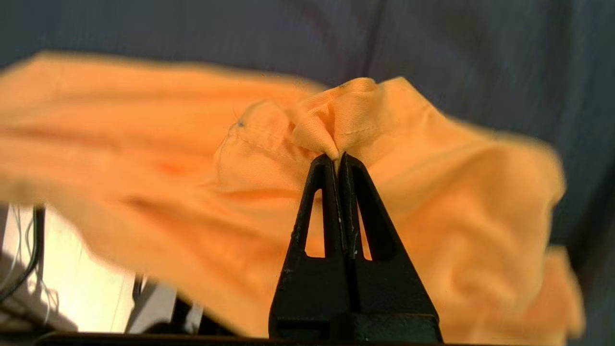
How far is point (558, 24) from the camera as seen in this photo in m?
0.139

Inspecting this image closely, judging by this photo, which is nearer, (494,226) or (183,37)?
(494,226)

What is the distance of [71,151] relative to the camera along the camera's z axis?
207mm

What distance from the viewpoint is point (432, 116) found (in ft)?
0.462

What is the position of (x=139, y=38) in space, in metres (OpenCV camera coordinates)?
(-0.110, -0.090, 0.201)

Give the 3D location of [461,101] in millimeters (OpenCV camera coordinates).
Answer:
(77, -37, 155)

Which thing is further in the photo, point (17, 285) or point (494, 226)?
point (17, 285)

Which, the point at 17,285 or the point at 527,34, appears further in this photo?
the point at 17,285

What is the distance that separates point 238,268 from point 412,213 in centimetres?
10.0

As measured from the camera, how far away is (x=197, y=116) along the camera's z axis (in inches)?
6.99

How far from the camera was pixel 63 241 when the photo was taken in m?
1.123

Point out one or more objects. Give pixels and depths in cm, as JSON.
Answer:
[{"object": "fabric", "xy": [336, 120], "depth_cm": 13.3}]

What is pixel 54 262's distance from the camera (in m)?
1.148

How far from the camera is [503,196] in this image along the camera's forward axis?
5.09 inches

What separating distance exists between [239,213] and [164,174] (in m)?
0.059

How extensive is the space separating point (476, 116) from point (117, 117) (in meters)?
0.206

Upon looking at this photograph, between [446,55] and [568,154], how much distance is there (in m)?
0.072

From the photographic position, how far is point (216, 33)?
0.183m
